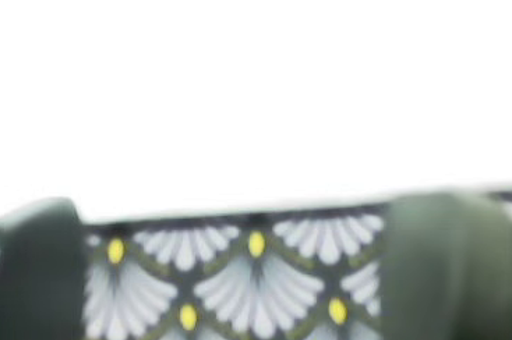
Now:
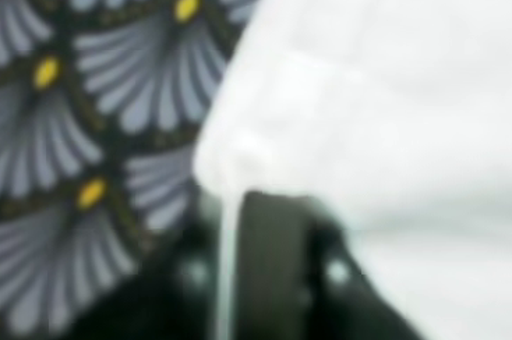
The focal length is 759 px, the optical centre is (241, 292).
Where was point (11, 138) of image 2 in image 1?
out of view
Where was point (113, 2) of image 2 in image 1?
out of view
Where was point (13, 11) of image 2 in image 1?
out of view
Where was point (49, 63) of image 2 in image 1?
out of view
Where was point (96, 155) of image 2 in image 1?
out of view
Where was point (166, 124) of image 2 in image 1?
out of view
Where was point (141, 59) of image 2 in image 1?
out of view
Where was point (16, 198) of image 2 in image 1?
out of view
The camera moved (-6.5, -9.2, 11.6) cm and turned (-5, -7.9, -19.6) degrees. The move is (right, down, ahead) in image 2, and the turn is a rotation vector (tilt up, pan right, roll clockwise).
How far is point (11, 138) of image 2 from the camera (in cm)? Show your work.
Match in image 1: out of view, so can't triangulate
Depth by eye ≈ 13.4 cm
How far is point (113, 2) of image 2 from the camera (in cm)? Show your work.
Match in image 1: out of view, so can't triangulate
Depth by eye ≈ 13.8 cm
